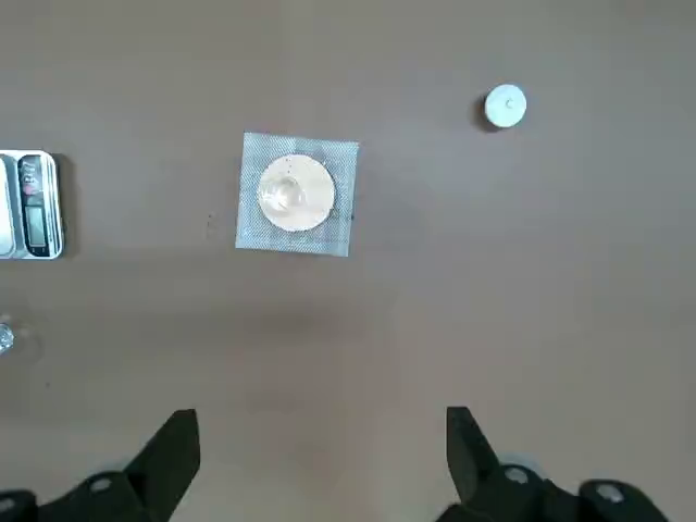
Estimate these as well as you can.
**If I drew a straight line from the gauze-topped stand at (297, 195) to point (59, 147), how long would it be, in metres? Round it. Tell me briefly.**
The Euclidean distance from the gauze-topped stand at (297, 195) to point (59, 147) measures 0.38m.

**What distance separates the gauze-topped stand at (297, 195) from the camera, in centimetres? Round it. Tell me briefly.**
The gauze-topped stand at (297, 195) is at a depth of 46cm.

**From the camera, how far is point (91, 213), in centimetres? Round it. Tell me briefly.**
The z-distance from the camera to point (91, 213) is 60cm.

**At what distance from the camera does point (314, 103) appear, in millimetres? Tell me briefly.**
The camera sees point (314, 103) at a depth of 570mm.

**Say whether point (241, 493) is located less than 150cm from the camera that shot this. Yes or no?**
yes

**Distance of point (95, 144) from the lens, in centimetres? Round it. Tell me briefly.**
Point (95, 144) lies at roughly 58cm from the camera.

